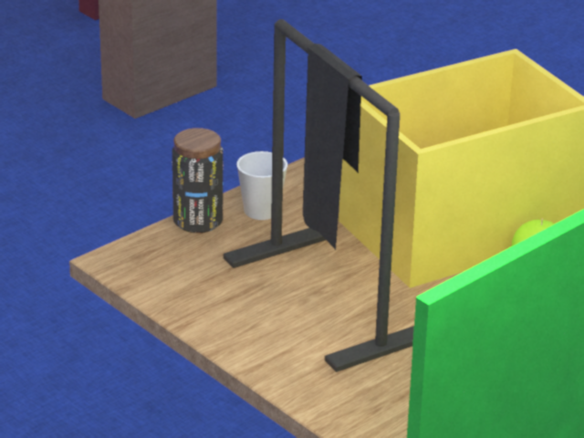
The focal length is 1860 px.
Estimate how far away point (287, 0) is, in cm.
543.9
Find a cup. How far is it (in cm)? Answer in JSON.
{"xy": [257, 183], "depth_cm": 274.3}
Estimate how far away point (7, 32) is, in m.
5.227
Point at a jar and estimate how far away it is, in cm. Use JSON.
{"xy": [197, 180], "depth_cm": 269.7}
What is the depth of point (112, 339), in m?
3.995
